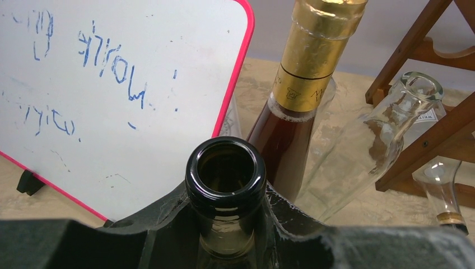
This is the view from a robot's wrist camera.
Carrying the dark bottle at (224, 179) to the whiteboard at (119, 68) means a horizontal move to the left in the frame.
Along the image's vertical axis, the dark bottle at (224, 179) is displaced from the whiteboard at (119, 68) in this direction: down.
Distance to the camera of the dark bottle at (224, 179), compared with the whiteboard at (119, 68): closer.
